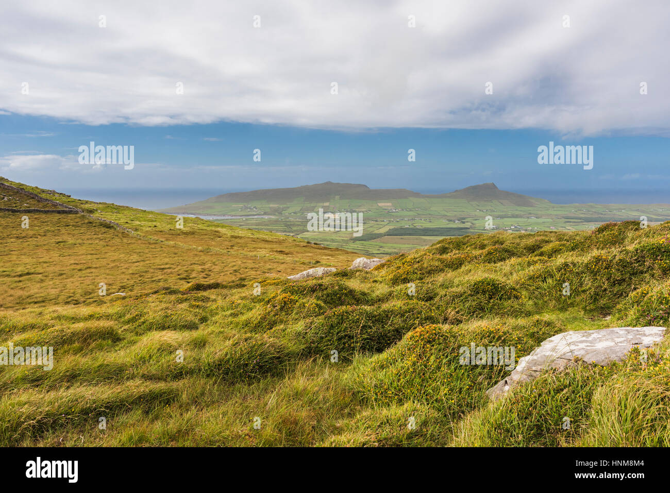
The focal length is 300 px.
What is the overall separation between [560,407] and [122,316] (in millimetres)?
13299

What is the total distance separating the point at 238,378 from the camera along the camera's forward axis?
19.0ft

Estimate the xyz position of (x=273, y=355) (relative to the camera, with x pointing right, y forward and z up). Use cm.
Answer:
(-132, 639, -233)

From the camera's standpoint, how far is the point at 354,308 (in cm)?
842

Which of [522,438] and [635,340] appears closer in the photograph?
[522,438]

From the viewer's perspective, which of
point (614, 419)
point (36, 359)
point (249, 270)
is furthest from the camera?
point (249, 270)

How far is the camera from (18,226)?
5131 cm

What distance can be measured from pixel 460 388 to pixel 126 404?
215 inches

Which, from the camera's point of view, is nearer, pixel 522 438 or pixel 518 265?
pixel 522 438

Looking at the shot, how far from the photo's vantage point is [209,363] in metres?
6.00

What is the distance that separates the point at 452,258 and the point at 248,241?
178 ft

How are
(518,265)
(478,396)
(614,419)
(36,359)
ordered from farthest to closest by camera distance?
1. (518,265)
2. (36,359)
3. (478,396)
4. (614,419)

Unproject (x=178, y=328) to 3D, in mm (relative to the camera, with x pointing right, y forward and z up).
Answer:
(-5108, 9719, -2693)

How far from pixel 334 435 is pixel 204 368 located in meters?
3.22

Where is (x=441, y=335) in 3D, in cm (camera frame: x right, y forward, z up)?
(219, 609, -182)

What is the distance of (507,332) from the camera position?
653 centimetres

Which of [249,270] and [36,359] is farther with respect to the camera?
[249,270]

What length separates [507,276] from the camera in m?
11.6

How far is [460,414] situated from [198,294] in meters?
16.2

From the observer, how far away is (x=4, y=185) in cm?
7462

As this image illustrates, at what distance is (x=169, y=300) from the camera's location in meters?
14.4

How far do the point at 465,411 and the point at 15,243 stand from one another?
6106 cm

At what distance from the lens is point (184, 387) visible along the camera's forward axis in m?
5.33
